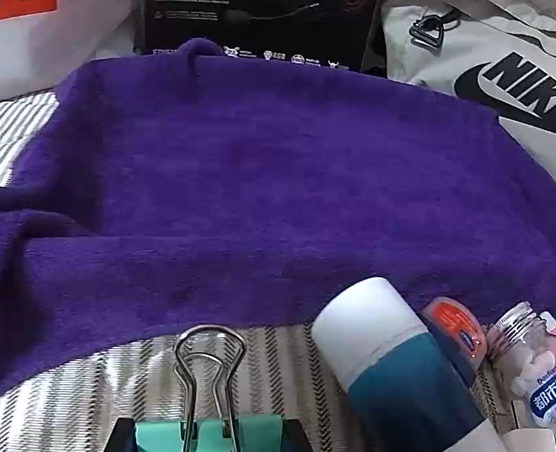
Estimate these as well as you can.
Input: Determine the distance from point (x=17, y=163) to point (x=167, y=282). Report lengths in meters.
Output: 0.101 meters
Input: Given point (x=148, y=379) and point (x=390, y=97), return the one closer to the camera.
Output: Point (x=148, y=379)
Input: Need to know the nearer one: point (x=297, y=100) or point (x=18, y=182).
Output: Point (x=18, y=182)
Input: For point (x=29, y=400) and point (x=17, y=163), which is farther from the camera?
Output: Point (x=17, y=163)
